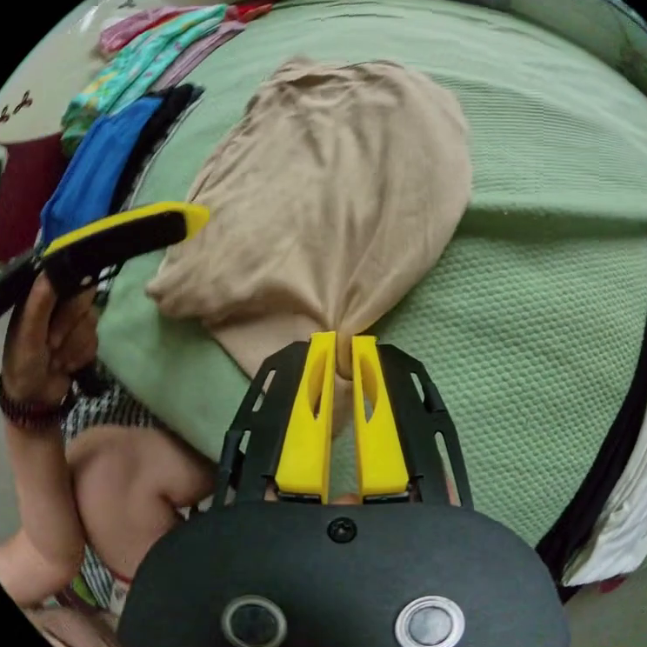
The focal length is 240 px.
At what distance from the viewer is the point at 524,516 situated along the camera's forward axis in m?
0.109

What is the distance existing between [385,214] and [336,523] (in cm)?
18.8

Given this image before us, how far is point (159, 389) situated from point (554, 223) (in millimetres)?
424

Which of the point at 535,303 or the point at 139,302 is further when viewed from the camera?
the point at 139,302

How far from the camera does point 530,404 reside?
0.428 feet

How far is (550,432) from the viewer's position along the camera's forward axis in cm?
12.0

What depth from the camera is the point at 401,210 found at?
0.168 metres

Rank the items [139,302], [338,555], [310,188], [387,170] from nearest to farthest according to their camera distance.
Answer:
[338,555] → [387,170] → [310,188] → [139,302]

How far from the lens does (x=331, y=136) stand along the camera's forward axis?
0.197 metres

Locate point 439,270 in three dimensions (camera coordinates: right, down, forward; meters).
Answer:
(0.085, -0.041, 0.165)

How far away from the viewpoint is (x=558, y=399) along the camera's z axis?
122 mm

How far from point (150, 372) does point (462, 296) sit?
334 mm

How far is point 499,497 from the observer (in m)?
0.123

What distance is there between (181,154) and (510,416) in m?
0.476

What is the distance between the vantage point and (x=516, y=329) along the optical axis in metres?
0.142

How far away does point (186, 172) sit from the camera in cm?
25.2

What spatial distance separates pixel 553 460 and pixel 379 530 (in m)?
0.194

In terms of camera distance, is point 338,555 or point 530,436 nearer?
point 338,555

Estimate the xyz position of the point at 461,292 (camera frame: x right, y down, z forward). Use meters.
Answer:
(0.100, -0.024, 0.158)

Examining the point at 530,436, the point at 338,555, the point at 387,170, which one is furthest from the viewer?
the point at 387,170

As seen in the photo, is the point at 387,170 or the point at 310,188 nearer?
the point at 387,170

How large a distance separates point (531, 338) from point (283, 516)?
0.192 meters

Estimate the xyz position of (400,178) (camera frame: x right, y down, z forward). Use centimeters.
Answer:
(5.8, -11.8, 17.0)
